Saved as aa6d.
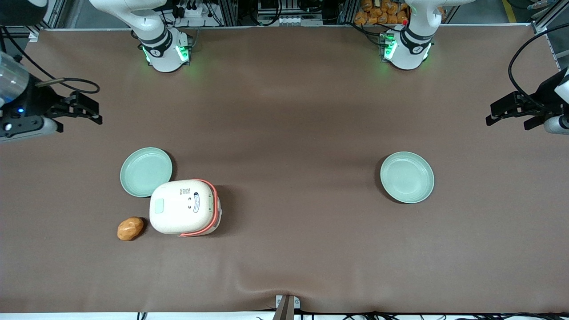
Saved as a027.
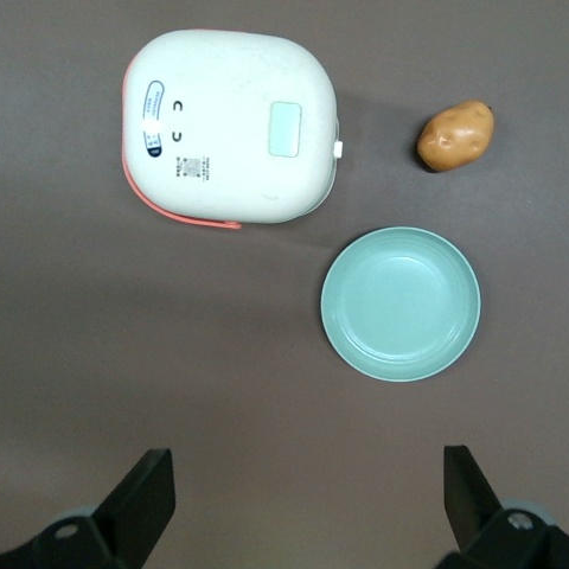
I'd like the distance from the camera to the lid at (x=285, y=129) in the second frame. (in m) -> 0.39m.
